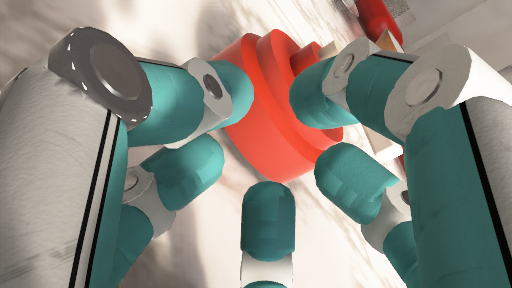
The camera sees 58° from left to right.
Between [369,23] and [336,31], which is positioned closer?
[336,31]

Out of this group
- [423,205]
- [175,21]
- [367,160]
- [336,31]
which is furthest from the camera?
[336,31]

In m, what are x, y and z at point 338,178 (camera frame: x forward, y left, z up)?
(0.136, -0.024, -0.010)

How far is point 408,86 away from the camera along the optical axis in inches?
3.05

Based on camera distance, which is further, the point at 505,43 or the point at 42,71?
the point at 505,43

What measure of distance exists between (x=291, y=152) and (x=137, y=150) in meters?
0.090

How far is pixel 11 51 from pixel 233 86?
8.8 cm

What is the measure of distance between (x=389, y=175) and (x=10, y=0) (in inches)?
5.69

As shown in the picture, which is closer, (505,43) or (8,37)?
(8,37)

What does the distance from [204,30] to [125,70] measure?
0.233 meters

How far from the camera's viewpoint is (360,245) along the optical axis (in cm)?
34.9

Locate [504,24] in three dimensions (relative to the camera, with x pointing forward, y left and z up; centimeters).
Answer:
(350.2, -188.6, 90.7)

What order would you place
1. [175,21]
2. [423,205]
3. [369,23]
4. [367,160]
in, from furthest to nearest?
[369,23] → [175,21] → [367,160] → [423,205]

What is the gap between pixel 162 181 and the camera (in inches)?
5.16

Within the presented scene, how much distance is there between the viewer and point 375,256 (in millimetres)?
366

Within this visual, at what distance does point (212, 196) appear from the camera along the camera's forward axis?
0.213 m

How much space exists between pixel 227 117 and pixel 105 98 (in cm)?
4.0

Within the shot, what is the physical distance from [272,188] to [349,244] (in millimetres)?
200

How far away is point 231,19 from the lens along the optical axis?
1.164 ft

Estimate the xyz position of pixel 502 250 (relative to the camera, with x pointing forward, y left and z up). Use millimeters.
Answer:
(49, -26, -11)

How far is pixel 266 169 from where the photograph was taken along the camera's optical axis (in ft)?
0.831

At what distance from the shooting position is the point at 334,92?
0.340 feet

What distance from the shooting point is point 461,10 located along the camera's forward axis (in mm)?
3792
